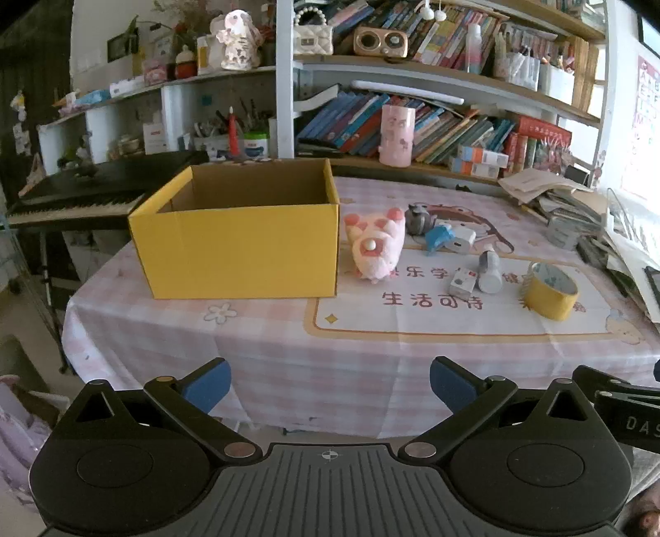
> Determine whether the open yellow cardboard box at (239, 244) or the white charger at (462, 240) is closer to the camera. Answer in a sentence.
Of the two, the open yellow cardboard box at (239, 244) and the white charger at (462, 240), the one nearest the camera is the open yellow cardboard box.
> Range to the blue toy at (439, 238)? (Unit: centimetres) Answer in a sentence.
The range from the camera to the blue toy at (439, 238) is 45.1 cm.
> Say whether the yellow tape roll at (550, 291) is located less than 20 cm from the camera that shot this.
Nope
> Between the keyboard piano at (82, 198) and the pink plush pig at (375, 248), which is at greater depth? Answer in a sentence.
When the keyboard piano at (82, 198) and the pink plush pig at (375, 248) are compared by camera distance, the farther is the keyboard piano.
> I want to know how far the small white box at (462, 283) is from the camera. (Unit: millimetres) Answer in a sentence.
From the viewpoint of this photo, the small white box at (462, 283) is 378 mm away.
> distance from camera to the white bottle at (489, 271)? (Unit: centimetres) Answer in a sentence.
The white bottle at (489, 271) is at a depth of 37.5 cm.
